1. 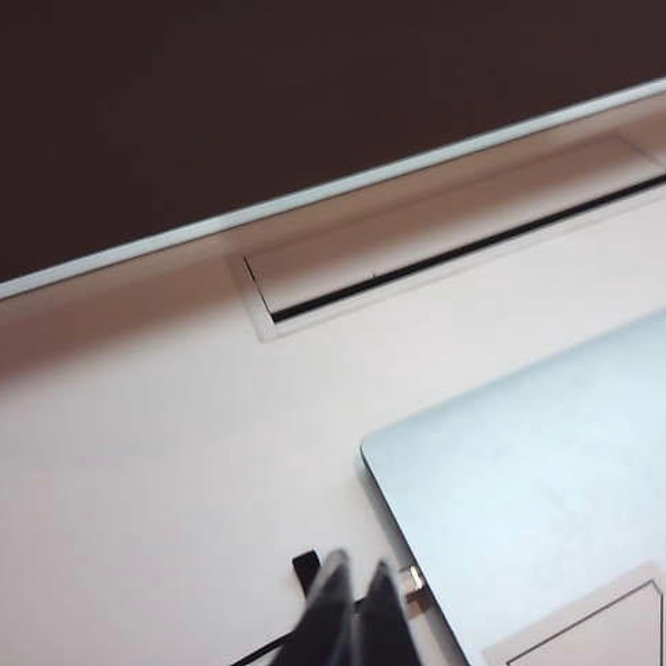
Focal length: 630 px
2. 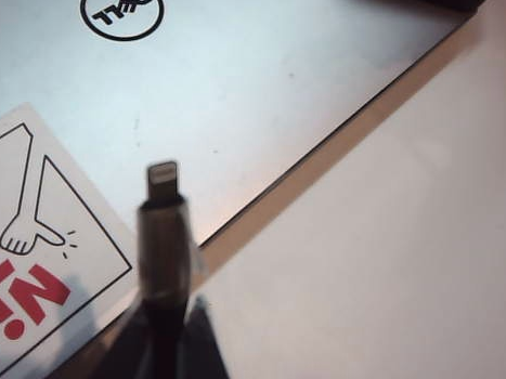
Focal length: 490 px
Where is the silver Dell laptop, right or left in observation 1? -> right
